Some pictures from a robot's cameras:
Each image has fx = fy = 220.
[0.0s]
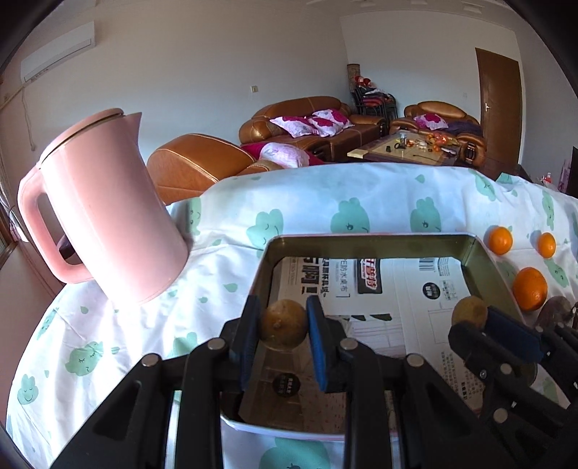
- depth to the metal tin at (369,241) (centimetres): 17.9
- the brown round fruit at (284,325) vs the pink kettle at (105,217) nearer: brown round fruit
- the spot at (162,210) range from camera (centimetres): 24.4
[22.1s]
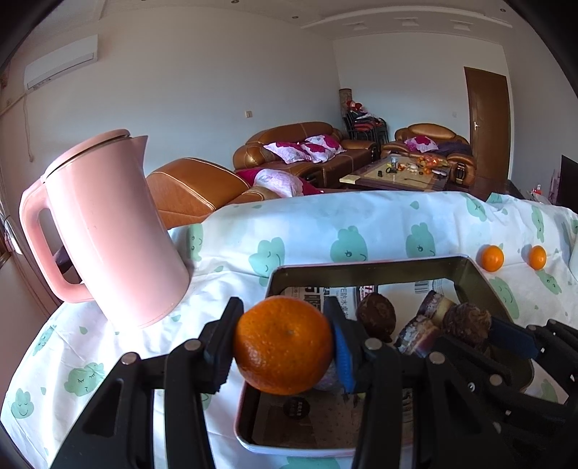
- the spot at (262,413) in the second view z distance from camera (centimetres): 12.0
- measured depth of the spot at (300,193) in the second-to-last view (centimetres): 25.0
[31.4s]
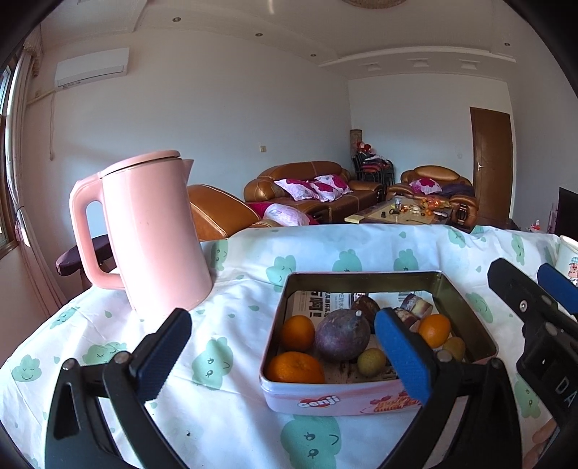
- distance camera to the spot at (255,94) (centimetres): 242.1
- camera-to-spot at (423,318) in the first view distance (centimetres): 14.8
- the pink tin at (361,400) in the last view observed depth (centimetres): 11.9
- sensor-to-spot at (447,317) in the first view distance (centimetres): 14.2
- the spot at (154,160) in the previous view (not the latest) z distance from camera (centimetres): 177.7
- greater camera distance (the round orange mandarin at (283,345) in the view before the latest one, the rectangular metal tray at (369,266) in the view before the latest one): rectangular metal tray
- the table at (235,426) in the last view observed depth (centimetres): 12.4
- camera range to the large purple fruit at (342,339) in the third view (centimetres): 16.5
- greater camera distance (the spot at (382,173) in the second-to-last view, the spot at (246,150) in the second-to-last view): spot at (246,150) in the second-to-last view
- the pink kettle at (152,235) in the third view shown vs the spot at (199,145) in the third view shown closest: pink kettle at (152,235) in the third view shown
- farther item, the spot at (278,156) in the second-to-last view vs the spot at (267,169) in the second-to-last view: spot at (278,156) in the second-to-last view
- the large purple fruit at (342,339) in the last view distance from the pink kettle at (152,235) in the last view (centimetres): 23.9
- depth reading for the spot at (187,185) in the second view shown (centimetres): 100.3
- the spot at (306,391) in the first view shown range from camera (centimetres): 12.6
